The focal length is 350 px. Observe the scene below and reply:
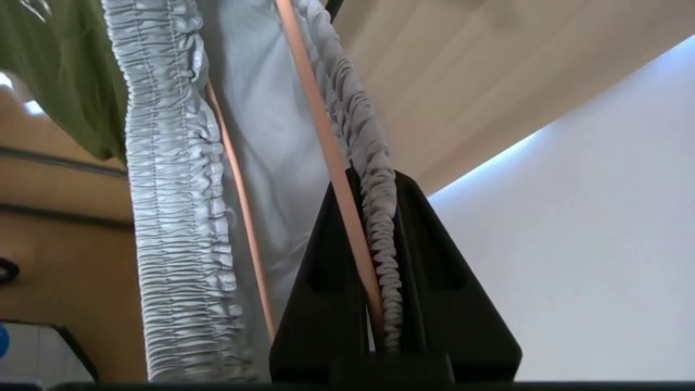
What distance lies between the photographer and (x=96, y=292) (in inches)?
35.95

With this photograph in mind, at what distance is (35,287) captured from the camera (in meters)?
0.86

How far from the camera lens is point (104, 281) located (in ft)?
3.07

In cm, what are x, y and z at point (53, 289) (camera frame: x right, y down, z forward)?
(-72.7, 24.1, 87.3)

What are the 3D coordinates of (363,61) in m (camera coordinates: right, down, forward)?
(0.051, -0.342, 0.910)

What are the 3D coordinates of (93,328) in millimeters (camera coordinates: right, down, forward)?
(-621, 337, 867)

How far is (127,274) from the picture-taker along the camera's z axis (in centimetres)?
96.6

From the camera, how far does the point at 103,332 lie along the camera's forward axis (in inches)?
34.19

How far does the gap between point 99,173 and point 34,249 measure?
0.25m

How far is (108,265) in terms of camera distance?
95.2 centimetres

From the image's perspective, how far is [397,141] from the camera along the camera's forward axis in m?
1.18

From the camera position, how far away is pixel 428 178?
4.430ft

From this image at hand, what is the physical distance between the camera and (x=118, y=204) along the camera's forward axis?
3.292ft
